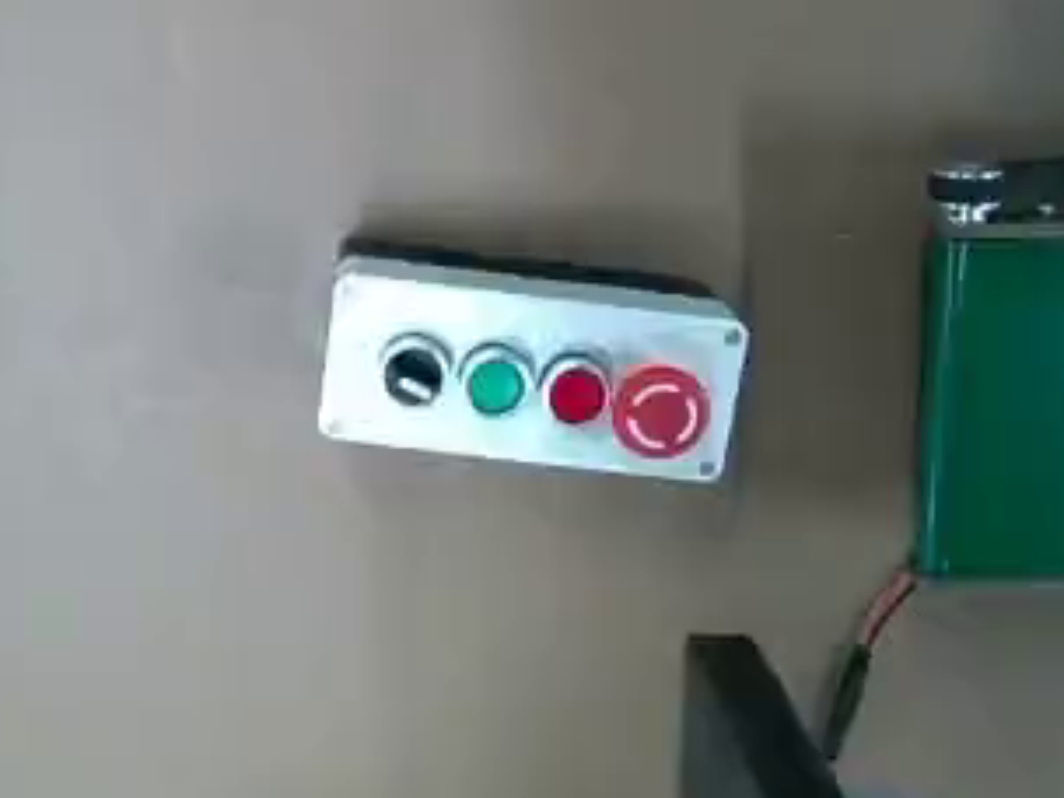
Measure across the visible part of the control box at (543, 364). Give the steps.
Physical span: about 16.9 cm
Endpoints: (330, 339), (737, 388)
Apparent span = sqrt((737 - 330)^2 + (388 - 339)^2) = 410 px
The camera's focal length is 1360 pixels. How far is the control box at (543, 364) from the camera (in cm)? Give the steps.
Depth = focal length * physical span / apparent span = 1360 * 16.9 / 410 = 56.1 cm
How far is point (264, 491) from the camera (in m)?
0.640
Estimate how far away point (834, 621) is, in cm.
65.5
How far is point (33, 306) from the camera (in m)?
0.621
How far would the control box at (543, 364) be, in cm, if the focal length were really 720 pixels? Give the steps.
Depth = focal length * physical span / apparent span = 720 * 16.9 / 410 = 29.7 cm
